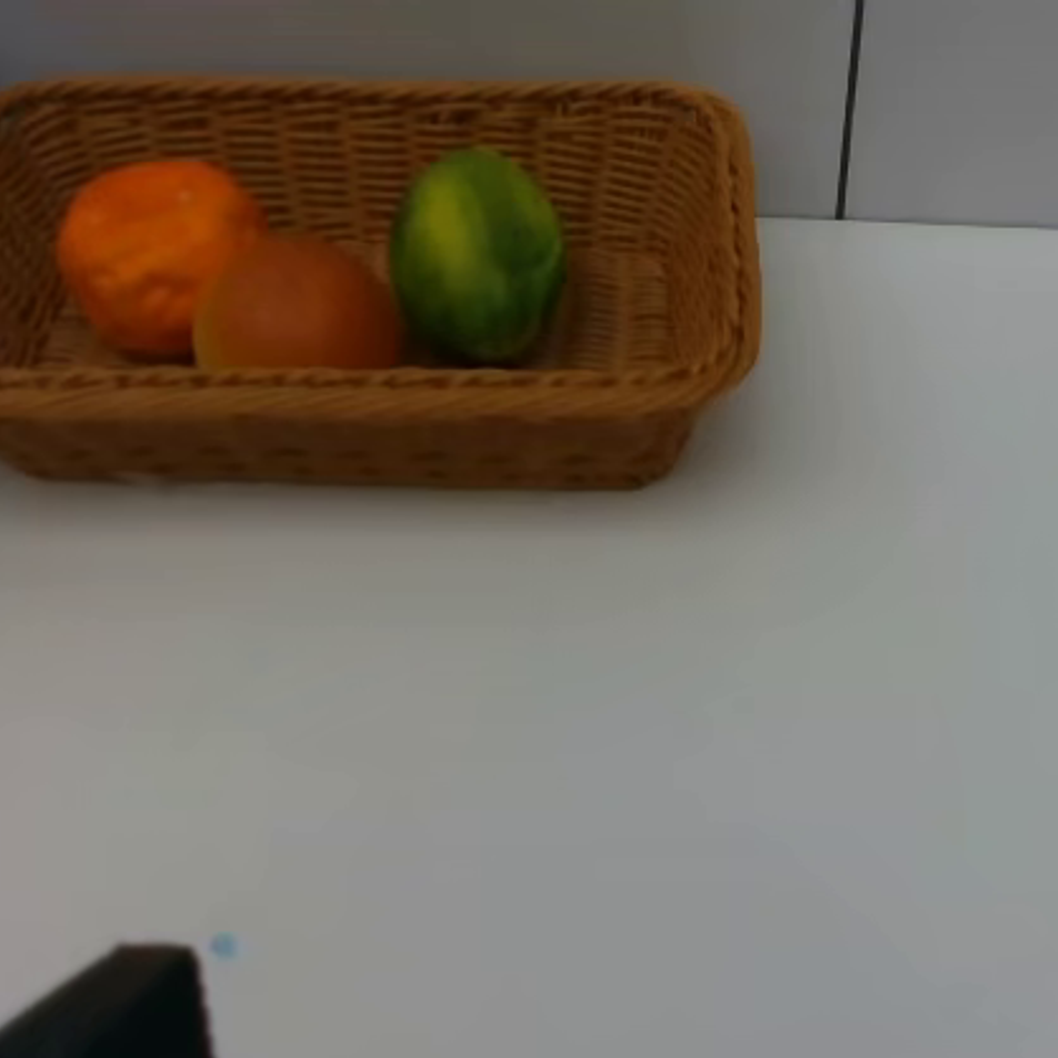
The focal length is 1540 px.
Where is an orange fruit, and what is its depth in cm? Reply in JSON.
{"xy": [150, 234], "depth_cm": 52.6}
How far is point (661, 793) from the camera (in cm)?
45.7
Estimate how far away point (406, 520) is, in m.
0.529
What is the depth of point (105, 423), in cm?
49.3
